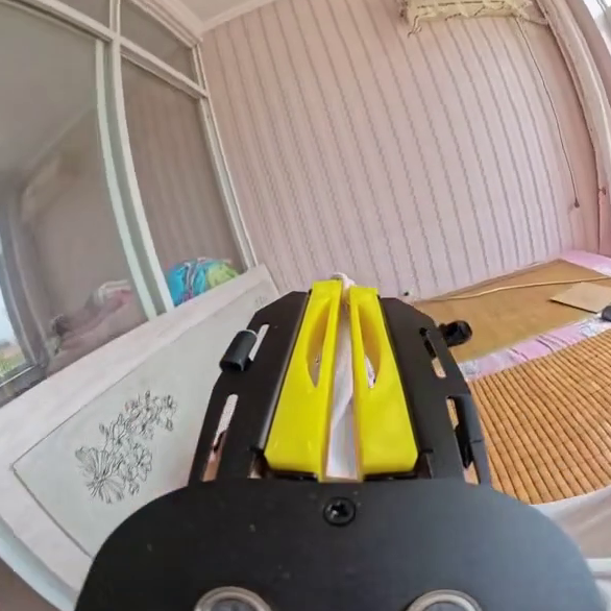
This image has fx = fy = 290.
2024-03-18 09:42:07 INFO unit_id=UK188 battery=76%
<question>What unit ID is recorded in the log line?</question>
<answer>The unit ID recorded is UK188.</answer>
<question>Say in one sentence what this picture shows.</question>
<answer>It shows a wide-angle view over a black and yellow gripper in a bedroom with pink striped walls and mats laid out on the right.</answer>
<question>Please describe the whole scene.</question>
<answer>A black gripper with yellow fingers is in the foreground, pointing into a room with pink striped walls. On the right is a bed-like surface covered with tan mats and some pink fabric, and on the left is a pale panel with a flower drawing. Behind the panel, large framed glass panes show or reflect more of the surroundings.</answer>
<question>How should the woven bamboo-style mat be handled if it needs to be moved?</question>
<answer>Roll it up gently along its slats rather than folding it sharply, so the strips don't crack.</answer>
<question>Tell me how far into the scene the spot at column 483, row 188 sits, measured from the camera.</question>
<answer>About 1.72m.</answer>
